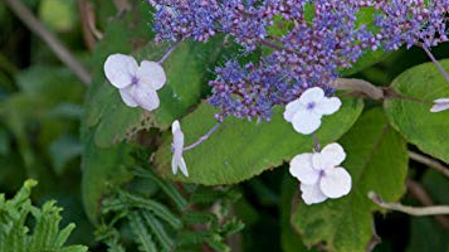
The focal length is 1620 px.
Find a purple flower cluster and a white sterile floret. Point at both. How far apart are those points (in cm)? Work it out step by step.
Purple flower cluster: at (301, 15), depth ≈ 63.5 cm
White sterile floret: at (136, 80), depth ≈ 68.3 cm
Gap in the image plane ≈ 7.4 cm
Depth gap = 68.3 − 63.5 = 4.8 cm
Total distance = √(gap in the image plane² + depth gap²) = √(7.4² + 4.8²) = 8.8 cm
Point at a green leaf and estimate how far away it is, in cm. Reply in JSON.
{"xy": [245, 144], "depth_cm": 73.9}
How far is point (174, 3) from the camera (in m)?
0.65
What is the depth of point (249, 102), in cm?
64.1
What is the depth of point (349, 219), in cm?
82.8
